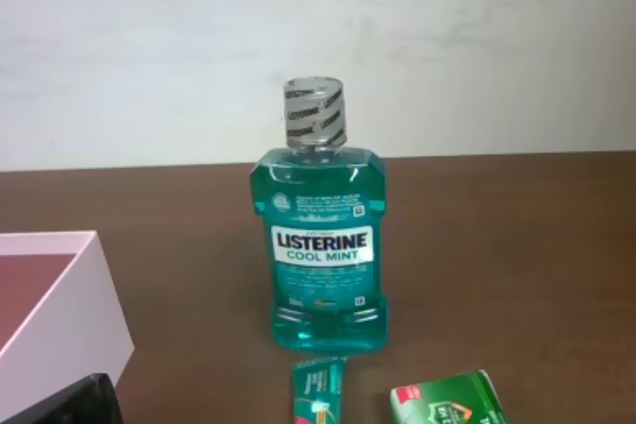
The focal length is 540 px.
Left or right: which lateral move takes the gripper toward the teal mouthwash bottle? left
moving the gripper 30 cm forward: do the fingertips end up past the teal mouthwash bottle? Yep
